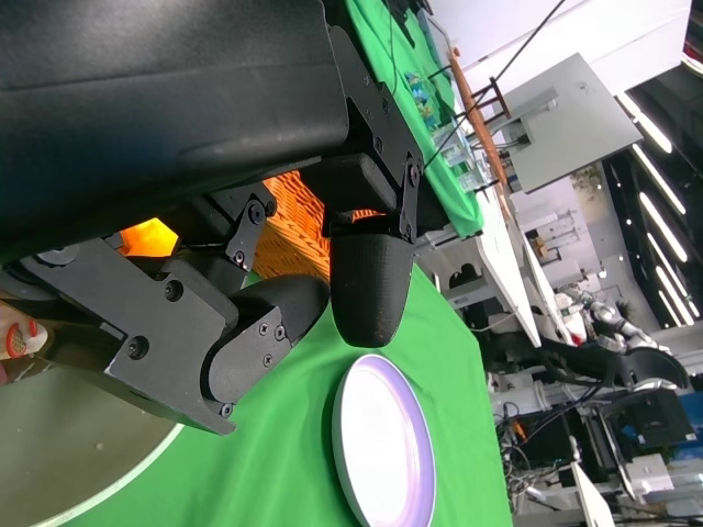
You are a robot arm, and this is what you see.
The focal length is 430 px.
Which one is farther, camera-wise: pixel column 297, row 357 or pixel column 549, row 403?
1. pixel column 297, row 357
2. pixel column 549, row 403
2
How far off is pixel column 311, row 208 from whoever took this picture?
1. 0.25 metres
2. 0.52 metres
2
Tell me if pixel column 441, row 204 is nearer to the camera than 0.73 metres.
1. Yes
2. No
2
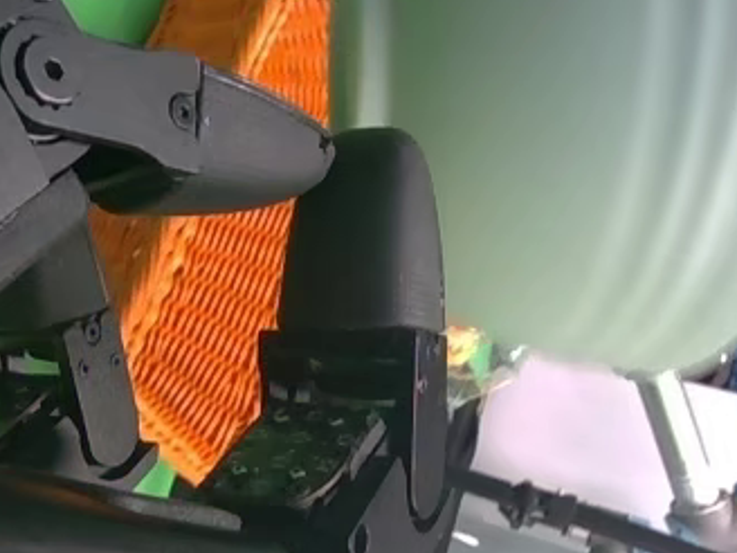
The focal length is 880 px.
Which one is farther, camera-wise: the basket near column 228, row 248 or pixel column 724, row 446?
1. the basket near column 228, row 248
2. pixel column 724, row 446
2
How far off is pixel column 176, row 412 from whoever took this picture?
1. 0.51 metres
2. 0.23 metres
1
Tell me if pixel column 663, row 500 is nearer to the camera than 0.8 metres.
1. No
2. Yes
1
